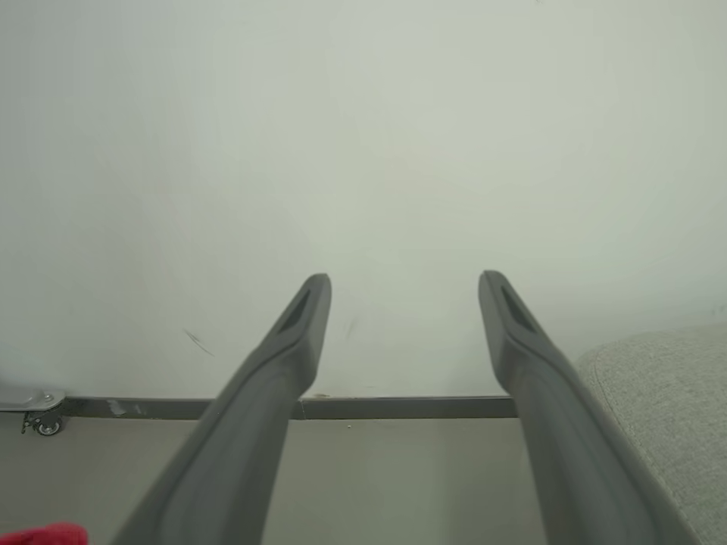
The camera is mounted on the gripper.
camera-to-pale wall at (385,151) distance: 19 inches
the pale wall at (385,151)–the spot at (557,76) distance: 9 inches
depth of the spot at (43,149): 22 inches
camera depth of the spot at (588,325): 22 inches
est. distance the spot at (27,448) to the spot at (588,325): 40 inches
depth of the spot at (126,409): 29 inches
